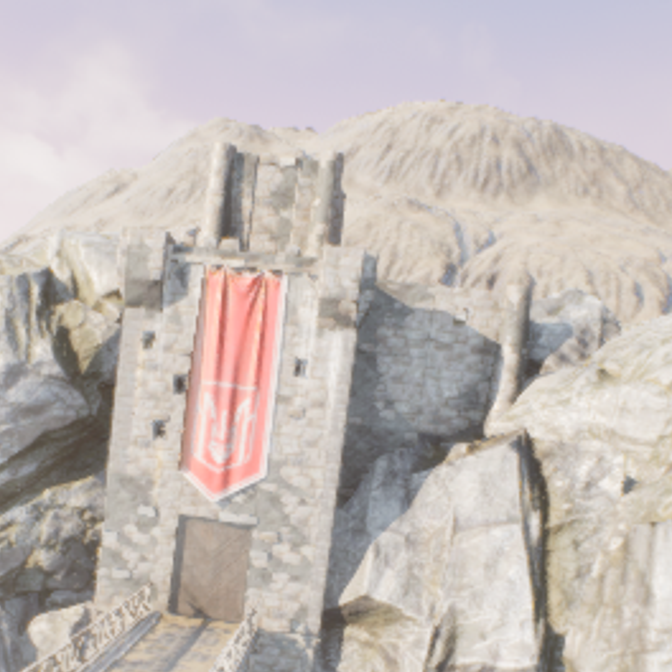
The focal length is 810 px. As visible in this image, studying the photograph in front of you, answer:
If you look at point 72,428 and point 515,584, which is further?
point 72,428

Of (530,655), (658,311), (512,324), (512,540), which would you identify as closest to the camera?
(530,655)

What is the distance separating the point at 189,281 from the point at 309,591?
42.1 feet

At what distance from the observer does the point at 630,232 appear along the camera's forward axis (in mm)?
83375

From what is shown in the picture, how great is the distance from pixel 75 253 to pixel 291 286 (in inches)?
441

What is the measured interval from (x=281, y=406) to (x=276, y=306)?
3.76 meters

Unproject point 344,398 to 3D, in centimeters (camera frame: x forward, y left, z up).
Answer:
(3115, -25, -255)

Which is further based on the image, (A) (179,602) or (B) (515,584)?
(A) (179,602)

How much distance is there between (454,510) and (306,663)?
8210mm

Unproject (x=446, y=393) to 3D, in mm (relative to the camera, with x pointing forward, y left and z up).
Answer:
(34127, -4429, -2591)

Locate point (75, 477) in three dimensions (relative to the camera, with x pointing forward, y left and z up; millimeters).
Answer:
(32852, 10992, -5982)

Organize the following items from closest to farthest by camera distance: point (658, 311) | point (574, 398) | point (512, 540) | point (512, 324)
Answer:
point (512, 540)
point (574, 398)
point (512, 324)
point (658, 311)

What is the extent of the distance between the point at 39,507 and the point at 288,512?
10359 millimetres

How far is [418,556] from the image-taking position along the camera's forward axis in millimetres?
30568

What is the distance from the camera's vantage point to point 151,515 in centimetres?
3066

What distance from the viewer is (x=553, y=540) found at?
96.5ft

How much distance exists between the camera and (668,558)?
24.7 m

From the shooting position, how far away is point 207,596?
30.5 m

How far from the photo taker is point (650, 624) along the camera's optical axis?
2375 centimetres

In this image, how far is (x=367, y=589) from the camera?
29.9m

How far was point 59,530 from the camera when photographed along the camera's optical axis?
104 feet

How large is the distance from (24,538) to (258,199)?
1785cm

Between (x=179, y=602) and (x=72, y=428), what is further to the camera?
(x=72, y=428)
